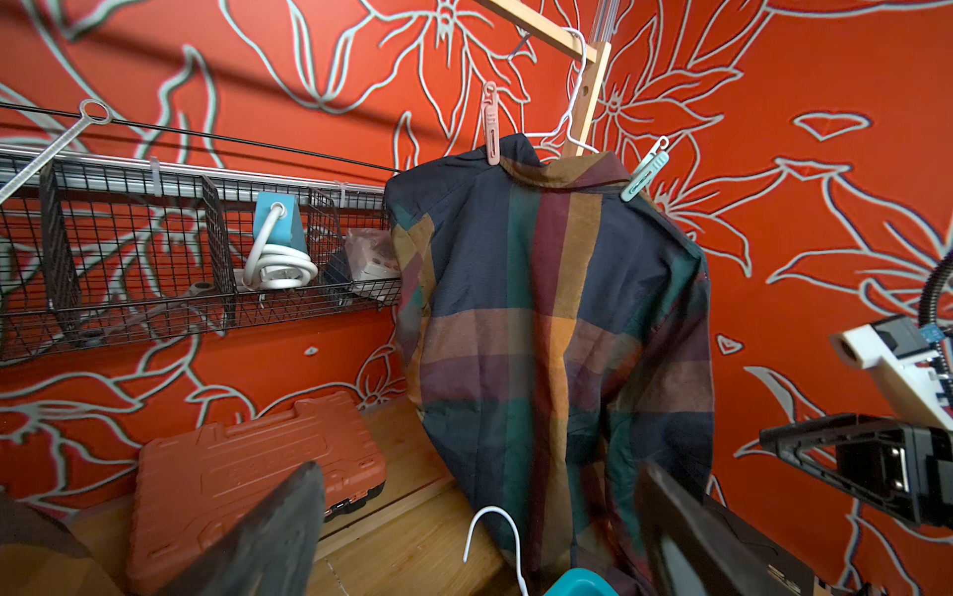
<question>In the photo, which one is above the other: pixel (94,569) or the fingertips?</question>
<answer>the fingertips</answer>
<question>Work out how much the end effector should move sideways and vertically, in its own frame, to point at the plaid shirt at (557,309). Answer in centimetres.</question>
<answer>8.1 right, 9.4 down</answer>
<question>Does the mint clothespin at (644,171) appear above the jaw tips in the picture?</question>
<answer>yes</answer>
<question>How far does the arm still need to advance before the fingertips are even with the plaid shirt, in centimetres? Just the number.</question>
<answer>25.2</answer>
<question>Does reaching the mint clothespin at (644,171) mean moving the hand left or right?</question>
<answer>right</answer>
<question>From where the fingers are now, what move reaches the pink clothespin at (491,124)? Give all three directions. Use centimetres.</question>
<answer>0.9 right, 7.3 up, 31.2 forward</answer>
